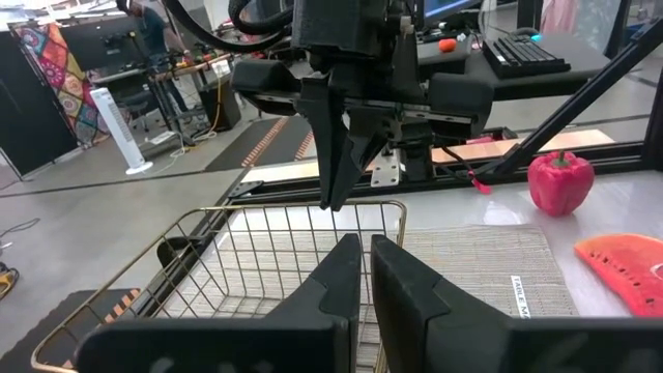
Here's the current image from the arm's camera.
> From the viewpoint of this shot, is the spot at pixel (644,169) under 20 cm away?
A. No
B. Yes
A
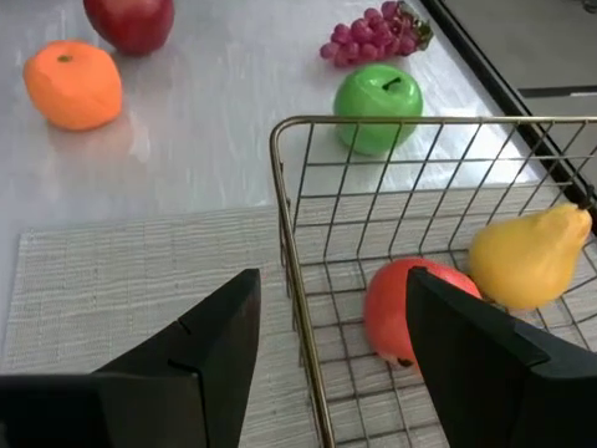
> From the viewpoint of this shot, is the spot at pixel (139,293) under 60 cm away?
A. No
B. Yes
B
